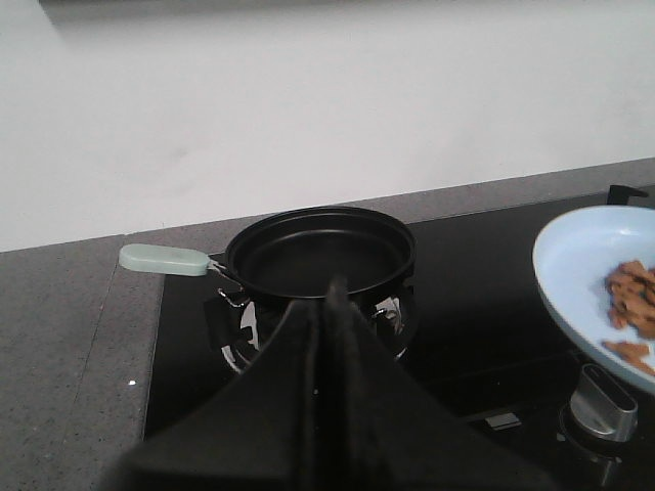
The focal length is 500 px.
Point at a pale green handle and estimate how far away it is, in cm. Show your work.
Position in the image: (144, 258)
Endpoints: (120, 255), (208, 264)
Span in pixels = sqrt((208 - 120)^2 + (264 - 255)^2) = 88 px
Real span ≈ 6.3 cm
Distance = focal length * real span / span in pixels = 500 * 6.3 / 88 = 35.8 cm
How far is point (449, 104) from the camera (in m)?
0.704
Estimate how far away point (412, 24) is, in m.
0.641
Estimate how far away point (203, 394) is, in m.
0.407
